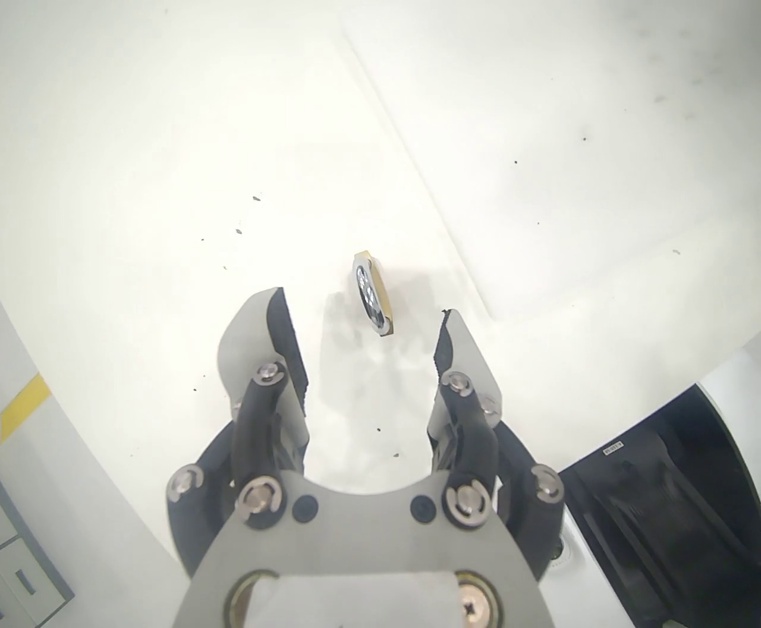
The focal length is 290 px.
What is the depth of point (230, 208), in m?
0.180
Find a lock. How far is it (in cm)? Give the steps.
Location: (374, 294)
Edges: (360, 252), (385, 335)
Size in pixels = √((385 - 360)² + (335 - 252)²) = 87 px
Physical size ≈ 4.6 cm
Distance from the camera = focal length · physical size / size in pixels = 290 · 4.6 / 87 = 15.3 cm
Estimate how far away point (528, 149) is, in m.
0.157
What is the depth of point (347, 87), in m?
0.165
